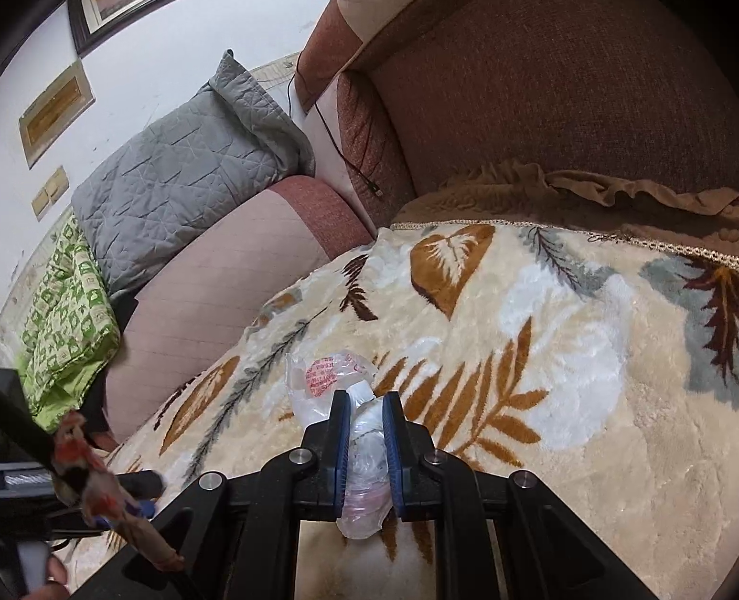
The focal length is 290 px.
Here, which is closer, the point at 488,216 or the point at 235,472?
the point at 235,472

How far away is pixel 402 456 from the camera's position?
77 mm

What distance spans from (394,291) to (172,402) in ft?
1.297

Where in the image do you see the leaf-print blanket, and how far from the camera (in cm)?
(583,327), 13.3 cm

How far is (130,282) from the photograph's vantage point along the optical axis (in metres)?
0.464

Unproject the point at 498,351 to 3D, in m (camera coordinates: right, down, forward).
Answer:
(0.076, 0.029, 0.158)

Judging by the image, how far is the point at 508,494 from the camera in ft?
0.199

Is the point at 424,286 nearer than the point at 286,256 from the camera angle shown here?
Yes

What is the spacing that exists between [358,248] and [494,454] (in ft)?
1.452

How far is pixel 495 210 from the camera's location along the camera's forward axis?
13.16 inches

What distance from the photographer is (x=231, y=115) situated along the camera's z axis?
0.533 meters

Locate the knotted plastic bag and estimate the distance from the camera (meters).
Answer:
(363, 452), 0.100 meters

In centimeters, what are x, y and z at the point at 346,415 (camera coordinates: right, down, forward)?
(-0.8, 4.2, 10.2)

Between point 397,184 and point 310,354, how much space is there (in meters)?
0.442

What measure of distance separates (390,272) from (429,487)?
263mm

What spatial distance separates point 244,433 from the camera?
0.700 ft

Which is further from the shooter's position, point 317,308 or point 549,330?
point 317,308

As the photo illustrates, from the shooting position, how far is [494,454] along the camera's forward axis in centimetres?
10.7

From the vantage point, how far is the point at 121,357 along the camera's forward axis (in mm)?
406
